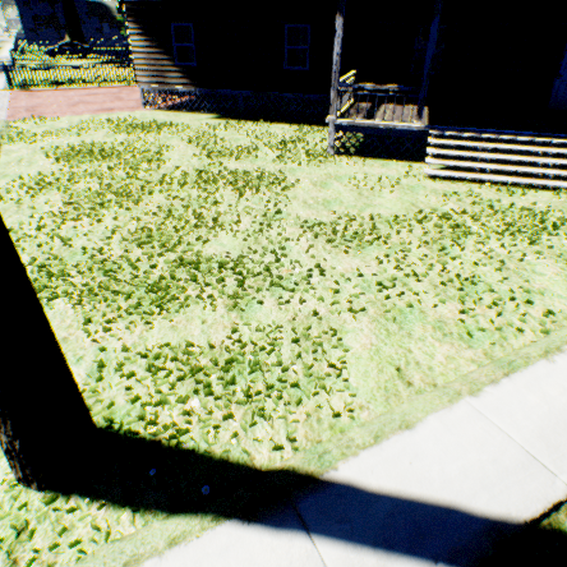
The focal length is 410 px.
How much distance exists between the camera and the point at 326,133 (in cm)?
1564

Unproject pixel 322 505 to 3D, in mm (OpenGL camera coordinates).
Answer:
(322, -1858, -3464)

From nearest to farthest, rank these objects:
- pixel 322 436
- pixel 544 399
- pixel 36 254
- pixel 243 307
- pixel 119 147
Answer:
pixel 322 436 → pixel 544 399 → pixel 243 307 → pixel 36 254 → pixel 119 147

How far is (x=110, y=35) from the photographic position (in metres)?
69.9

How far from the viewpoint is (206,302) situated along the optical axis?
19.7 feet

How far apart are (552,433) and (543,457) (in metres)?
0.36

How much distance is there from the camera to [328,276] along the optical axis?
6752 millimetres

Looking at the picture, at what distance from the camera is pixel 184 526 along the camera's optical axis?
328 centimetres

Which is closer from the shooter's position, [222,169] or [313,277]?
[313,277]

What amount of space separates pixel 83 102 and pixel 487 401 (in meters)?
23.2

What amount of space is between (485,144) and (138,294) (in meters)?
10.1

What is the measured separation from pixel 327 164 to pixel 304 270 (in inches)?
250

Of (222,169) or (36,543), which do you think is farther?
(222,169)

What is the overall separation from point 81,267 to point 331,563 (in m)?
5.81

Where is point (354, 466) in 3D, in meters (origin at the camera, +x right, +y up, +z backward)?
(0.64, -1.67, -3.76)

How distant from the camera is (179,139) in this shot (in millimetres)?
14514

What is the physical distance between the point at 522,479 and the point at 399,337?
2.13 meters

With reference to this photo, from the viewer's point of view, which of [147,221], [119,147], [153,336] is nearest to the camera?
[153,336]

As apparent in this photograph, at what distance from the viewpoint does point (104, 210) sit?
29.4ft

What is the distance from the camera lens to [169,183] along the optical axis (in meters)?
10.4

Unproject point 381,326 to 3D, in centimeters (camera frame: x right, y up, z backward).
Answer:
(134, -58, -566)

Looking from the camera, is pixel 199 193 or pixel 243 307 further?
pixel 199 193

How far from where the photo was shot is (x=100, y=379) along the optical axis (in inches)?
185
